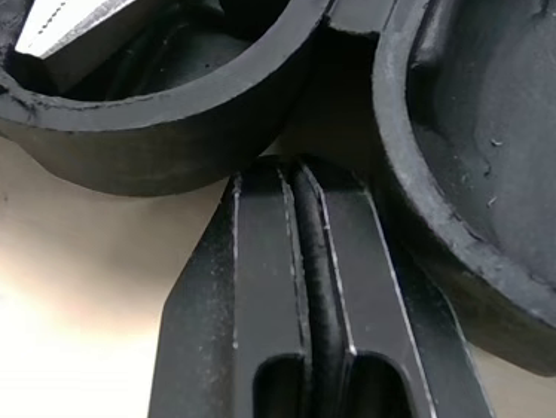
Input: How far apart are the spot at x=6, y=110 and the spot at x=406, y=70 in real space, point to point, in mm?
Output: 50 millimetres.
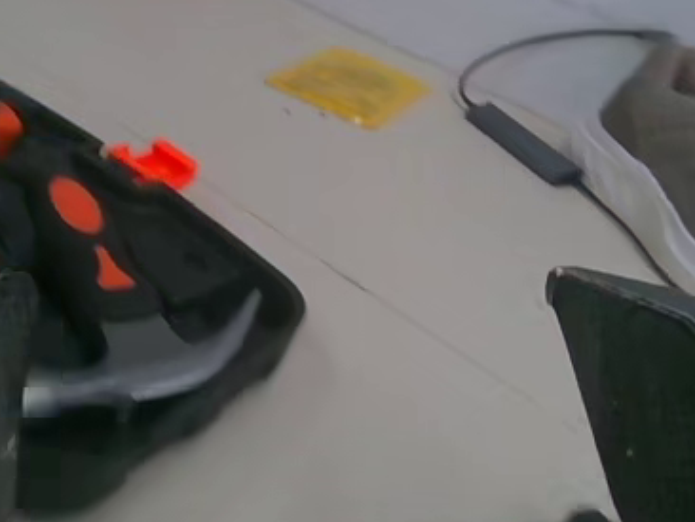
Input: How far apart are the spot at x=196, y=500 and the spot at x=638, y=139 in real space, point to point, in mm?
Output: 406 millimetres.
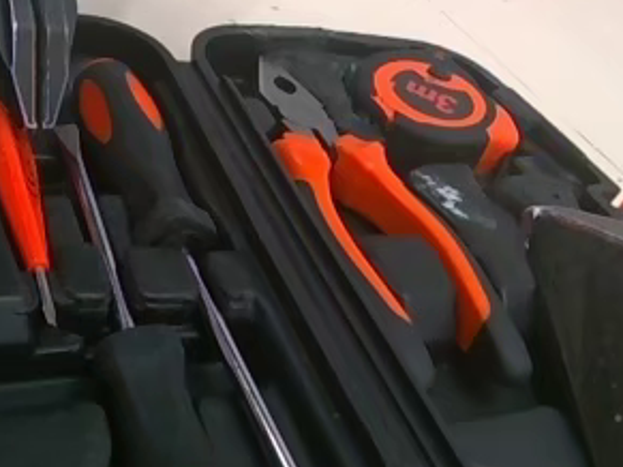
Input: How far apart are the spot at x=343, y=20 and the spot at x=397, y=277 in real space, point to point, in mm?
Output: 223 millimetres.
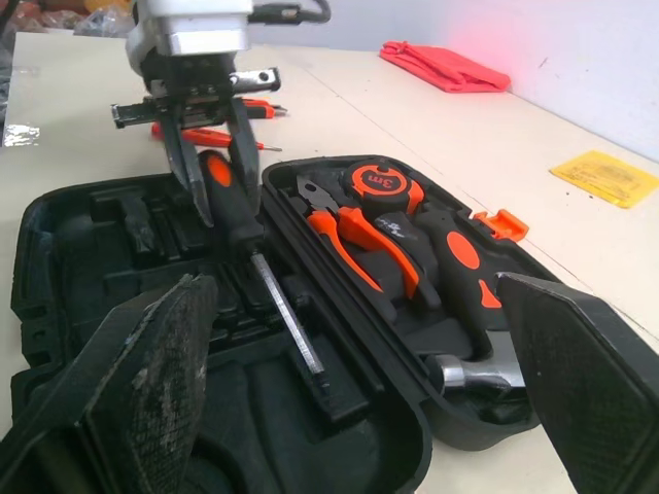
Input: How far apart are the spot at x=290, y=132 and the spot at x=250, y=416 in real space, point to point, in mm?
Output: 353 millimetres.
